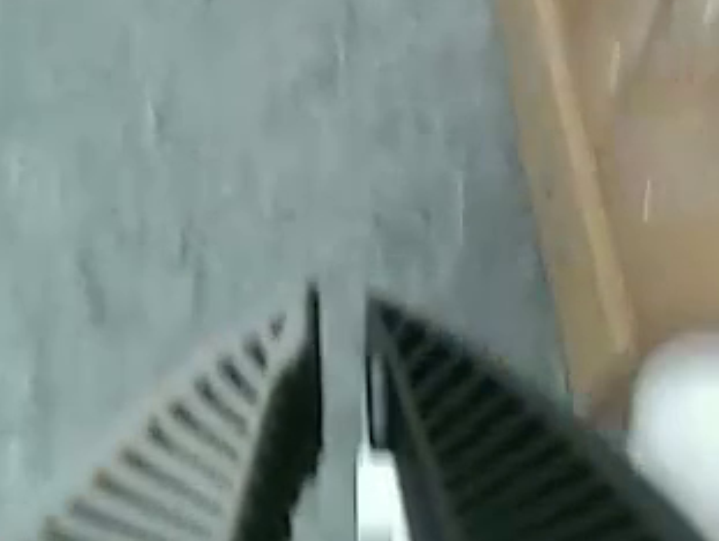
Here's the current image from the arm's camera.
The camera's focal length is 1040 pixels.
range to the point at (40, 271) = 33.3 centimeters
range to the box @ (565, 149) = 28.9 centimeters
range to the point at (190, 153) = 34.4 centimeters
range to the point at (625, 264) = 34.3 centimeters
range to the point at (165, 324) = 32.6 centimeters
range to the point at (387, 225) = 33.7 centimeters
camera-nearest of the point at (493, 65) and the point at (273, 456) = The point at (273, 456)
